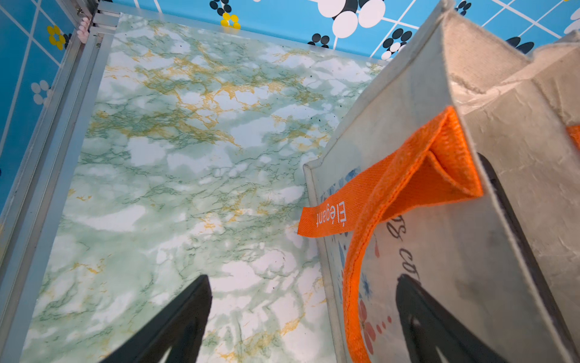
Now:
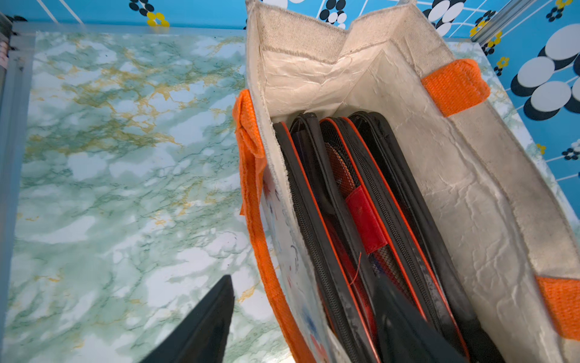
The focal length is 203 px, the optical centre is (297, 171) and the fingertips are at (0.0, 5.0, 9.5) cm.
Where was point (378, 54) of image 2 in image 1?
[507, 92]
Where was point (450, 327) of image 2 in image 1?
out of view
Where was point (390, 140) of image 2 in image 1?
[498, 186]
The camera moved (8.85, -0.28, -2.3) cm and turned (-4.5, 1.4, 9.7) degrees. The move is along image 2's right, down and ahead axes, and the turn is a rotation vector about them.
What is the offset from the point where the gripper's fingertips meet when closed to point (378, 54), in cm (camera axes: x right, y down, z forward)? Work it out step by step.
Match in image 1: (507, 92)
Lens distortion: small
Corrected for the turn = (507, 92) rotated by (4.5, -1.4, -9.7) degrees = (488, 40)
Parallax in x = 488 - 378 = 110 px
Pixels from centre = 488 - 297 = 191 px
Depth = (focal length * move right - pixels from centre * move ahead) / parallax = (203 * 8.85 - 191 * (-2.3)) / 110 = (1796.55 - (-439.3)) / 110 = 2235.85 / 110 = 20.3 cm
Right of the camera ≈ 8.1 cm
Down from the camera ≈ -10.9 cm
From the fingertips = (right, down, depth) - fingertips = (8.1, -10.9, 20.3) - (0.0, 5.0, 9.5) = (8.1, -15.9, 10.8) cm
Is that point where the fingertips would close? no
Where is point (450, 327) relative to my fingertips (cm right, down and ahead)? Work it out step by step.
Match in image 1: out of view, so can't triangulate
Depth by eye ≈ 19.0 cm
Right of the camera ≈ 14.3 cm
Down from the camera ≈ 13.7 cm
From the fingertips = (right, down, depth) - fingertips = (14.3, 13.7, 19.0) - (0.0, 5.0, 9.5) = (14.3, 8.7, 9.5) cm
Is that point where the fingertips would close? no
